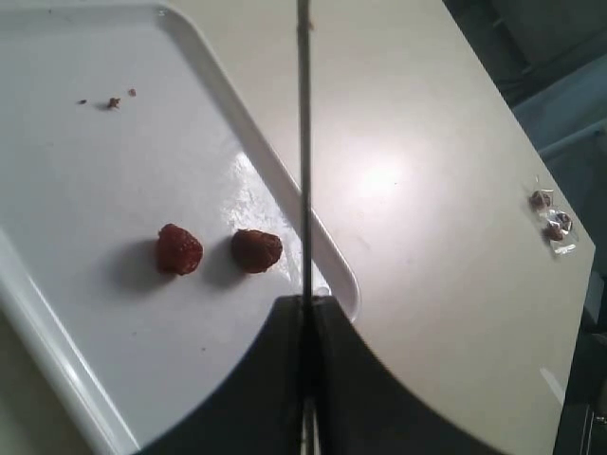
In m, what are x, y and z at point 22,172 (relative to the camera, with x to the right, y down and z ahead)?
(-0.132, -0.016, 0.223)

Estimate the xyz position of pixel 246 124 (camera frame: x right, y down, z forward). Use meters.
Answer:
(-0.040, -0.058, 0.333)

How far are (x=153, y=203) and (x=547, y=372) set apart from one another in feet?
1.44

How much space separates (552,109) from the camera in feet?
6.21

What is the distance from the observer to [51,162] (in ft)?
0.77

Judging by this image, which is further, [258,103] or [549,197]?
[549,197]

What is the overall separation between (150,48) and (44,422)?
224mm

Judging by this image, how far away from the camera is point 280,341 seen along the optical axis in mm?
91

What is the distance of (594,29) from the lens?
3.19 metres

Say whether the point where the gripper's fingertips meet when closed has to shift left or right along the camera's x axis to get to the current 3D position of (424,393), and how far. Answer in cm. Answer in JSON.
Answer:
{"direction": "right", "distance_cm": 8.9}

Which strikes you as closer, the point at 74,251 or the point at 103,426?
the point at 103,426

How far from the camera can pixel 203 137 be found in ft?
1.00

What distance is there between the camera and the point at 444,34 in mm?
704

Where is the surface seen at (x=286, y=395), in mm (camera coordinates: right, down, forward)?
(-2, 29, 73)

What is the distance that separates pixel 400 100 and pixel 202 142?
0.29 meters

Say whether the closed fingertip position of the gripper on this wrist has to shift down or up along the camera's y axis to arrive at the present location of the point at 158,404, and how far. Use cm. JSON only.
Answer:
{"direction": "down", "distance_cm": 6.1}

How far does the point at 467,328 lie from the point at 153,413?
29.8cm

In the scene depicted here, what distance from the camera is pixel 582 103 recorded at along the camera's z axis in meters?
1.80

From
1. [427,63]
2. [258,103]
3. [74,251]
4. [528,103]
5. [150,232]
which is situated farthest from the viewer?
[528,103]

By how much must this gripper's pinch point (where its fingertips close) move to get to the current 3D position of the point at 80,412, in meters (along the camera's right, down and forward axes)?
(-0.092, 0.052, 0.073)

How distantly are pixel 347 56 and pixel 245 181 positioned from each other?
23.6 cm

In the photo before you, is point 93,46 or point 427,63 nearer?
point 93,46

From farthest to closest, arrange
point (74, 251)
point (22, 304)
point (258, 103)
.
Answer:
point (258, 103) → point (74, 251) → point (22, 304)

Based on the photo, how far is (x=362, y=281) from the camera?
0.36m

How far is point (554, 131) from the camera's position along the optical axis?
182.4 cm

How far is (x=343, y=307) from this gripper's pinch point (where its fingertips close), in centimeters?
21.0

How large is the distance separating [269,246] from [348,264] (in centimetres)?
10.0
